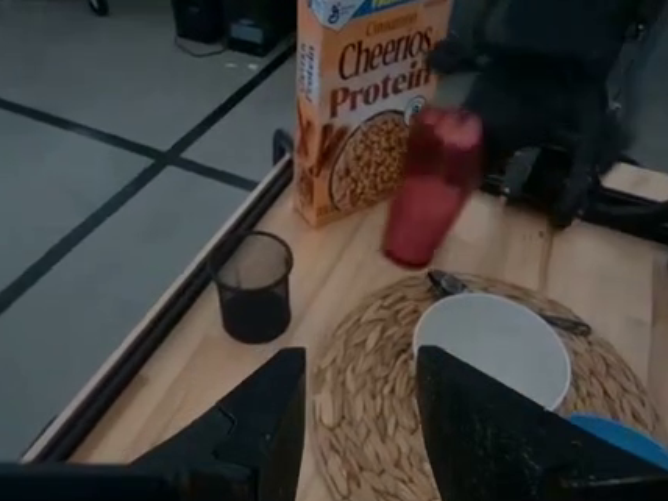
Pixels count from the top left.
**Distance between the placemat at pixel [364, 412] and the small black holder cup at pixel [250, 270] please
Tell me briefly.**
approx 21.5 cm

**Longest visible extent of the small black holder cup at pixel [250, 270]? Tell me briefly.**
Approximately 12.9 cm.

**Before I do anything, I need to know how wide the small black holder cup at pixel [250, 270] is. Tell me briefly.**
roughly 7.4 cm

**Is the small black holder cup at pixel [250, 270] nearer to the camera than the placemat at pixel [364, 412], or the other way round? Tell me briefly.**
The placemat.

